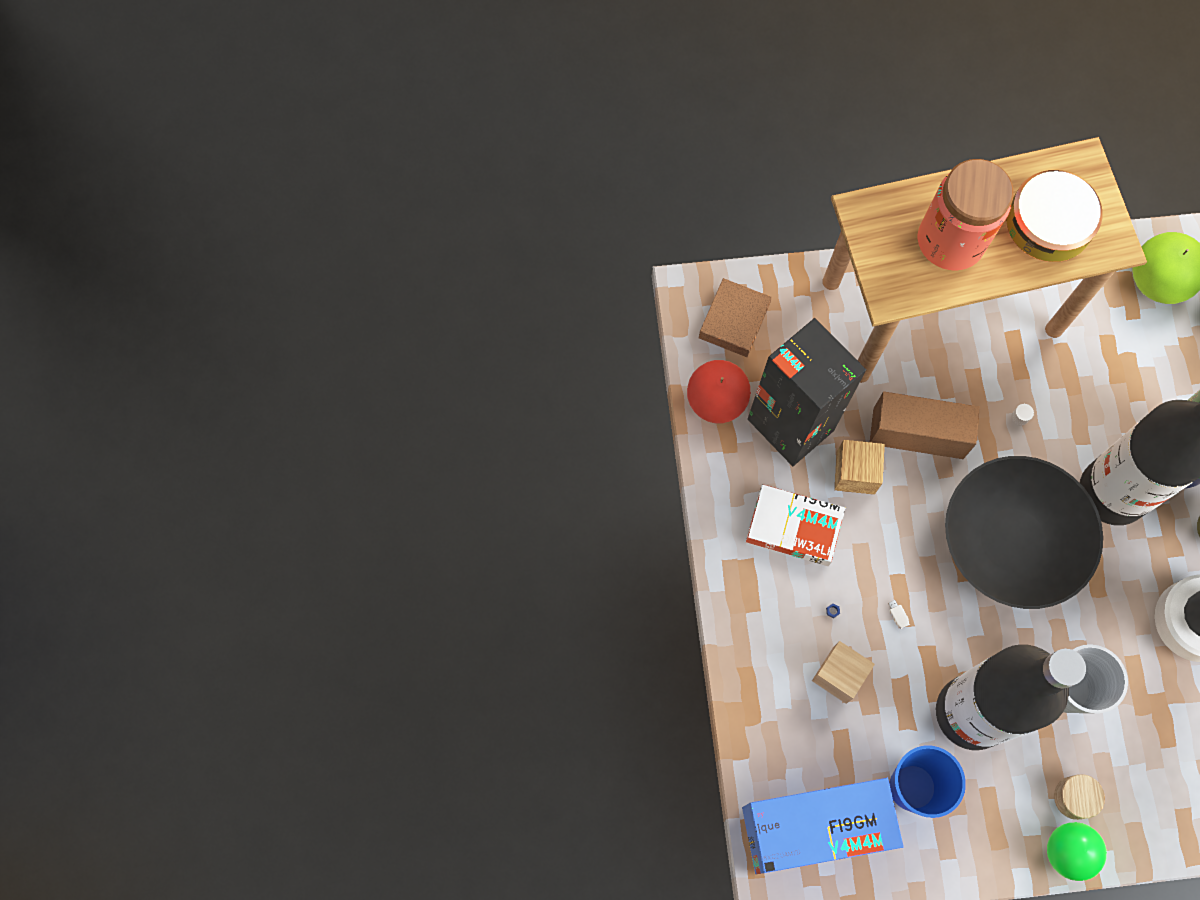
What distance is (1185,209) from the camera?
2330 millimetres

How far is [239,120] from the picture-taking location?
93.02 inches

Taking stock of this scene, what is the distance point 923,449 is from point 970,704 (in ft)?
1.012

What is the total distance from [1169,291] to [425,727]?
1159 millimetres

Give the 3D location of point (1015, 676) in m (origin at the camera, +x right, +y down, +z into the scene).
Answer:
(0.360, 0.196, 1.249)

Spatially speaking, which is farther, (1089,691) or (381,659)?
(381,659)

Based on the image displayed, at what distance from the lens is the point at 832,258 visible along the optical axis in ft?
5.048

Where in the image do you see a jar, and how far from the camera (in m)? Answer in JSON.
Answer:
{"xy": [965, 214], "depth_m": 1.295}

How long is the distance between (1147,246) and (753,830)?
757mm

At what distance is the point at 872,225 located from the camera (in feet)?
4.629

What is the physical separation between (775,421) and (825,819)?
0.399 metres

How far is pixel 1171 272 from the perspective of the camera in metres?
1.538

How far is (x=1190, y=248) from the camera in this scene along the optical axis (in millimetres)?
1541

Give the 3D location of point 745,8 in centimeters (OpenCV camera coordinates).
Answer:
(24.5, -74.5, 243.4)

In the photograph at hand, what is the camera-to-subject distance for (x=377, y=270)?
2286 mm

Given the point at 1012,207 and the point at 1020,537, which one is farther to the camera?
the point at 1020,537

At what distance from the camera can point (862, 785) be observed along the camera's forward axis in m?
1.366

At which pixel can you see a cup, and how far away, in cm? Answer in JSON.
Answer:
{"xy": [928, 782], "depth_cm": 143.8}

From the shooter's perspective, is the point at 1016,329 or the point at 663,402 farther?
the point at 663,402
